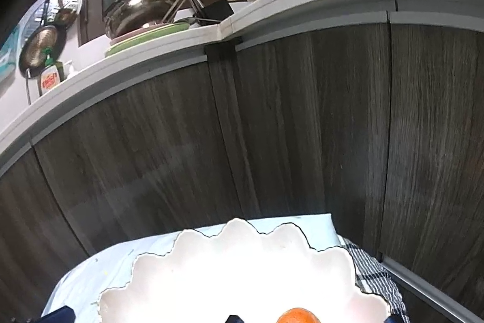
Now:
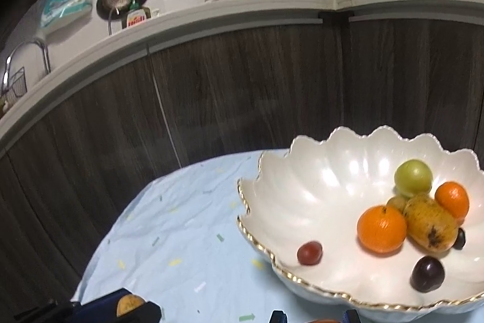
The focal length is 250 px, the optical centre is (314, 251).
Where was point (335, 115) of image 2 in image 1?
[239, 165]
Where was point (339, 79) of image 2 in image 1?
[236, 122]
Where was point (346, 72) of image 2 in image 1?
[241, 113]
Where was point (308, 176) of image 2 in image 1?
[155, 300]
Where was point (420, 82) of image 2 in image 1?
[310, 121]
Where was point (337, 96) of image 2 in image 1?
[236, 143]
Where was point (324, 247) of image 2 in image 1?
out of view
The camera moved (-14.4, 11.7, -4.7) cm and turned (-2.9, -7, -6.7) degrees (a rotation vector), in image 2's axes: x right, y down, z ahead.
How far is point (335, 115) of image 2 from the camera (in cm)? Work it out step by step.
Same point in image 1: (239, 165)
Lens distortion: too large to triangulate
Depth ≈ 60.4 cm
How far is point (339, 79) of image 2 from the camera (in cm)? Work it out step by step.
Same point in image 1: (236, 122)
Lens distortion: too large to triangulate
Depth ≈ 53.7 cm
